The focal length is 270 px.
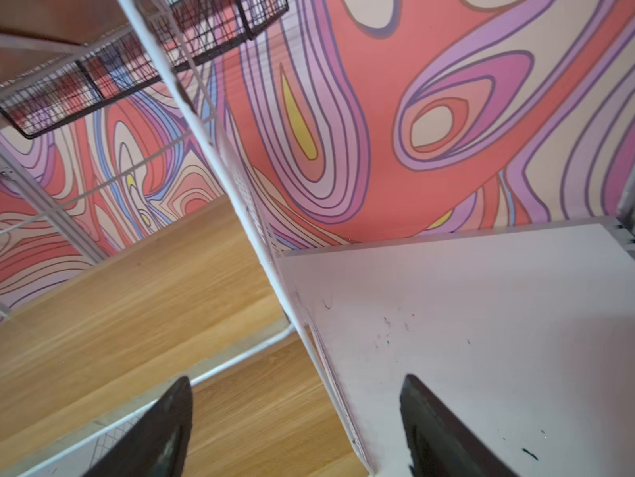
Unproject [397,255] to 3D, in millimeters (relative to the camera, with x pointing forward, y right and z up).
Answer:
(498, 140, -29)

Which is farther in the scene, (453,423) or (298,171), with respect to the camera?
(298,171)

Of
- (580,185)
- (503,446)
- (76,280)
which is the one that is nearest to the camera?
(76,280)

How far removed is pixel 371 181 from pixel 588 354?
0.34m

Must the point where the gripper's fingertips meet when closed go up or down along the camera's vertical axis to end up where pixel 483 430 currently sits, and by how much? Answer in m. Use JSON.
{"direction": "down", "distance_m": 0.134}

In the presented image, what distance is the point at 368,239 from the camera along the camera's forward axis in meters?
0.57

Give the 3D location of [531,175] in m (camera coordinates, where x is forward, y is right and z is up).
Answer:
(0.444, 0.324, 0.091)

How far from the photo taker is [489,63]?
0.37 metres

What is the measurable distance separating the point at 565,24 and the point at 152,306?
1.665ft

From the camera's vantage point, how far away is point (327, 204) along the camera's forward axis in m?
0.54

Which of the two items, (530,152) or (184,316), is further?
(530,152)

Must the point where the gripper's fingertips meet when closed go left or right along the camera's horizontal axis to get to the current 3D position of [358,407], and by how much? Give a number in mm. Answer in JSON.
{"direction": "right", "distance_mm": 59}

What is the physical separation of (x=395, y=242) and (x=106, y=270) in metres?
0.46

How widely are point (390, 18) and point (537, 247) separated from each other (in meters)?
0.37

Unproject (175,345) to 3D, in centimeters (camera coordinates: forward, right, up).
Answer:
(14.7, -8.2, -5.7)

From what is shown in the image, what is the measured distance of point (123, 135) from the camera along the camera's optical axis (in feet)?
1.71

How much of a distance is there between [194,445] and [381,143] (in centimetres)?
49.1

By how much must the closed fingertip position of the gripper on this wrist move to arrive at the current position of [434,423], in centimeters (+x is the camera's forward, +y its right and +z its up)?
(-1.8, 4.2, 0.4)

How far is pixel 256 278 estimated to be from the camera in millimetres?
165

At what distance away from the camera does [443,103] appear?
15.89 inches

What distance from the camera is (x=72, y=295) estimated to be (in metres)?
0.23

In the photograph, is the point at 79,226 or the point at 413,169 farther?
the point at 79,226

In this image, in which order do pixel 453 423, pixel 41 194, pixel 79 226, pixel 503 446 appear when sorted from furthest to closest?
1. pixel 79 226
2. pixel 41 194
3. pixel 503 446
4. pixel 453 423

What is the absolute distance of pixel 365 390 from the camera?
0.35 m

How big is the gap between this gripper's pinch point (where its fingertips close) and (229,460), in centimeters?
30.9

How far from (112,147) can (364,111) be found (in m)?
0.53

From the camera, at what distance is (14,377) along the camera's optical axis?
17.3cm
